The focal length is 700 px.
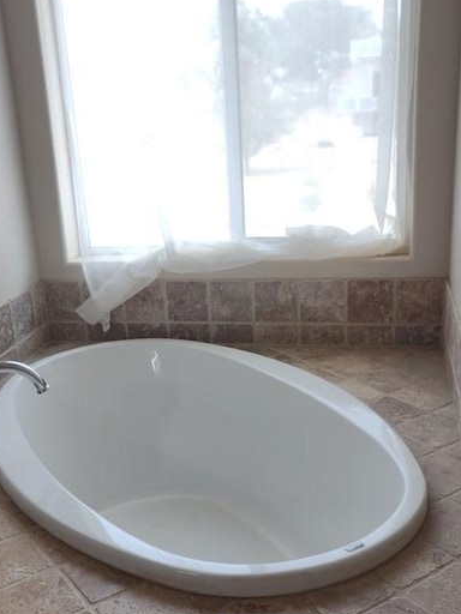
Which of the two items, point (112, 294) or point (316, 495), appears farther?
point (112, 294)

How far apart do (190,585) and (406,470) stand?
0.61m

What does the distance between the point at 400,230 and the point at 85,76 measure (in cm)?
124

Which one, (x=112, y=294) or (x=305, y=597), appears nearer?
(x=305, y=597)

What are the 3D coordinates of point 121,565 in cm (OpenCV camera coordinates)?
(-23, 54, 143)

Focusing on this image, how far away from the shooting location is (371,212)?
8.05ft

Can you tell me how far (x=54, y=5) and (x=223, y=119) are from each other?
716 millimetres

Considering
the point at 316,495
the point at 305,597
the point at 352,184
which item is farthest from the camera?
the point at 352,184

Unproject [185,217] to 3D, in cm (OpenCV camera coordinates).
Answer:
(-16, -32, 255)

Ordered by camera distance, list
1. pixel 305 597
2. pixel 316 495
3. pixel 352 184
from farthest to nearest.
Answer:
pixel 352 184, pixel 316 495, pixel 305 597

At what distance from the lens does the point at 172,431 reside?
2.48 meters

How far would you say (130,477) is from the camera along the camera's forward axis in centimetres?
244

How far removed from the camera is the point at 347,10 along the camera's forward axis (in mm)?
2288

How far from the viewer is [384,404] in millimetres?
2114

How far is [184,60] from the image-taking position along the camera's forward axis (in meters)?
2.42

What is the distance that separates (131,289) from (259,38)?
3.19 ft

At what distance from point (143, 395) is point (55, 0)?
1420mm

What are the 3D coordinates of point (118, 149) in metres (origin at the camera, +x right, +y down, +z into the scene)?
(-0.40, -0.56, 2.52)

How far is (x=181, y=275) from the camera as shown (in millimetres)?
2596

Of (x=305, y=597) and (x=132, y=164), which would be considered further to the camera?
(x=132, y=164)

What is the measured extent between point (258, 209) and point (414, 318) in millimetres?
681

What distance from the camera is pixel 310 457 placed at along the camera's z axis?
209 cm

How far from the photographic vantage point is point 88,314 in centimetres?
262
